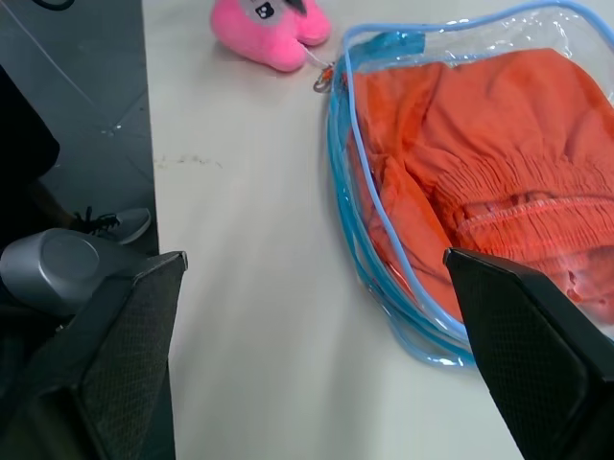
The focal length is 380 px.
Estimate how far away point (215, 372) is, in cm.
20.6
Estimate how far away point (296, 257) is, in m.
0.230
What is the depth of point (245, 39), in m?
0.301
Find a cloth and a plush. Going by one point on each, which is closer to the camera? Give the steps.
Cloth: at (491, 155), depth: about 22.1 cm
Plush: at (265, 31), depth: about 29.6 cm
Depths: 22.1 < 29.6
Answer: cloth
